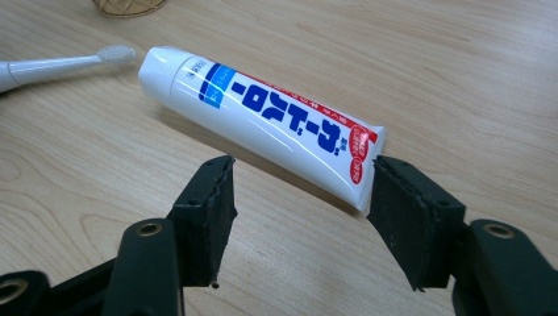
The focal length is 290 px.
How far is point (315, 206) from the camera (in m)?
0.163
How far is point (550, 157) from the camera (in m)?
0.184
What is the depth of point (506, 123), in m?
0.199
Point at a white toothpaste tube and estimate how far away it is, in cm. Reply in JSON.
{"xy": [320, 142], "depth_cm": 16.0}
